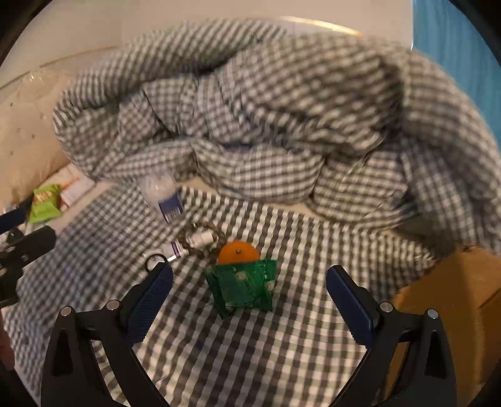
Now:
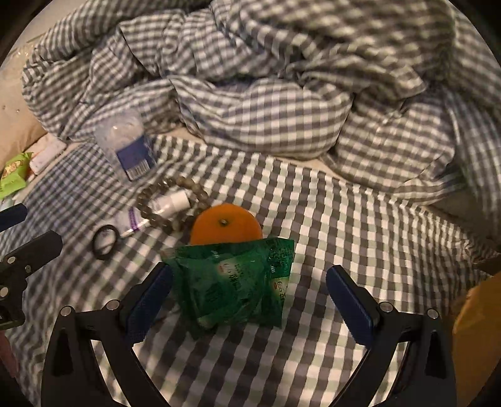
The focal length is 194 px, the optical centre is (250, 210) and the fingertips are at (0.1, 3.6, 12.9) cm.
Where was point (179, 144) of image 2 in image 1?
[200, 195]
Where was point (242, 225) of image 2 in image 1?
[248, 253]
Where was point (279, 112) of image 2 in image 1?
[270, 173]
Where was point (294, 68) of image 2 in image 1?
[281, 139]
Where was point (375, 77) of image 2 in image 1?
[337, 144]
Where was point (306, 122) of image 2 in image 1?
[289, 180]
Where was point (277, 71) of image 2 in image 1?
[269, 139]
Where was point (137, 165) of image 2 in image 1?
[172, 211]
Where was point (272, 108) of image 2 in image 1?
[266, 170]
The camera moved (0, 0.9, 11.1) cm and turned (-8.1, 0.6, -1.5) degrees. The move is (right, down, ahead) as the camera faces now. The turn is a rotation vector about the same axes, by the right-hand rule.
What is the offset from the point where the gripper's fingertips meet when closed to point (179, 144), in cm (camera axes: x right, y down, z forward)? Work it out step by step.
Match in image 1: (200, 195)
Lens distortion: too large to triangulate
Estimated depth ≈ 24.9 cm
Right of the camera ≈ -10.0 cm
Down from the camera ≈ -9.2 cm
Offset = (right, down, depth) − fingertips = (-10.0, -9.2, 24.9) − (0.1, 3.6, 12.9) = (-10.1, -12.8, 12.0) cm
If I closed now, would that point be between the fingertips? no
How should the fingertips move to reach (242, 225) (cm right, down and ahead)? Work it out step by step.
Match in image 1: (248, 253)
Lens distortion: small
Without the rotation = (248, 253) rotated by (8.1, -0.6, 1.5) degrees = (245, 225)
Disparity in x = 245 − 242 = 3 px, too small to triangulate
Estimated depth ≈ 13.7 cm
Right of the camera = (x − centre x) × depth / focal length = (242 − 250) × 13.7 / 194 = -0.6 cm
Down from the camera = (y − centre y) × depth / focal length = (225 − 210) × 13.7 / 194 = 1.1 cm
Offset = (right, down, depth) − fingertips = (-0.6, 1.1, 13.7) − (0.1, 3.6, 12.9) = (-0.7, -2.5, 0.8) cm
If I closed now, would that point be between the fingertips? no
